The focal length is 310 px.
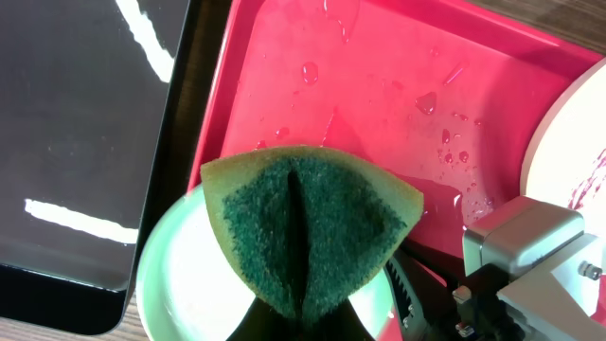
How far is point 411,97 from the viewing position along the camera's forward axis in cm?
21.3

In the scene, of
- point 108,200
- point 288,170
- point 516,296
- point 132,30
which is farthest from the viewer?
point 108,200

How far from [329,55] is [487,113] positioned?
12.0 cm

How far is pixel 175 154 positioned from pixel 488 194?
23.6 cm

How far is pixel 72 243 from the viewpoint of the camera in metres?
0.232

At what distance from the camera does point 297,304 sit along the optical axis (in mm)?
68

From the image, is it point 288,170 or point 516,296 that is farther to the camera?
point 516,296

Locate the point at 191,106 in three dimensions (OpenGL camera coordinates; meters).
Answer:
(-0.077, 0.044, -0.210)

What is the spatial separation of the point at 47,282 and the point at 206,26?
228 millimetres

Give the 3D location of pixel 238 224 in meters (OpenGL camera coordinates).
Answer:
(-0.015, -0.012, -0.070)

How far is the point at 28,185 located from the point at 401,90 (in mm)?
274

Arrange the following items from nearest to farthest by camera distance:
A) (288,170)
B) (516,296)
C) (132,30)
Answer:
(288,170) → (516,296) → (132,30)

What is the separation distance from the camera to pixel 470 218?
24.0 centimetres

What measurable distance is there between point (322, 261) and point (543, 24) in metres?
0.239

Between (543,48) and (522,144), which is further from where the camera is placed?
(522,144)

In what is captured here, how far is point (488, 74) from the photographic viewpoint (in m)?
0.210

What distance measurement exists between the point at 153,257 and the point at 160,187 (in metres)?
0.051

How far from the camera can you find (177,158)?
0.220 meters

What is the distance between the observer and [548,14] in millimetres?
204

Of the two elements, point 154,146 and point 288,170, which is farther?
point 154,146

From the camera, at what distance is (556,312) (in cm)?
11.4

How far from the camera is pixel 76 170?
8.55 inches

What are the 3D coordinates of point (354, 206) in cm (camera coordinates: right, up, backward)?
(1.2, -0.8, -7.5)
